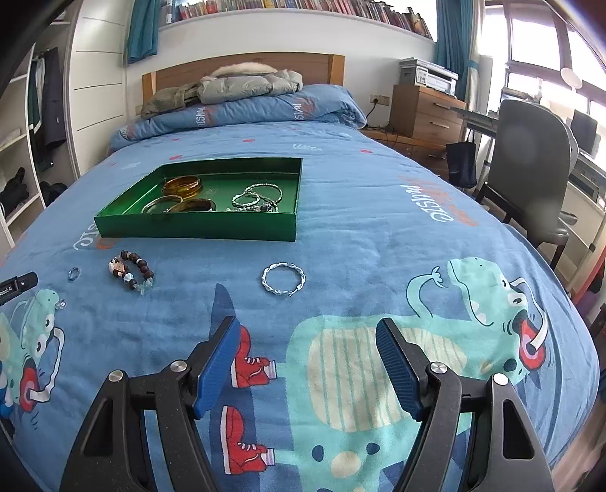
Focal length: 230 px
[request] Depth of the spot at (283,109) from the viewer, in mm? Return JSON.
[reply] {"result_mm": 1092}
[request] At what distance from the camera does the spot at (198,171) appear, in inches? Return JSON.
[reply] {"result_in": 16.0}
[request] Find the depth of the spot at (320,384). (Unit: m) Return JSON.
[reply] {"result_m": 0.141}
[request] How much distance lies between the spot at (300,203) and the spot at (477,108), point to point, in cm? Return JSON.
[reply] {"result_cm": 207.5}
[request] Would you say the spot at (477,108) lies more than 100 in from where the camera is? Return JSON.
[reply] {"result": false}
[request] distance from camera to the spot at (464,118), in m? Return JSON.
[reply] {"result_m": 1.066}
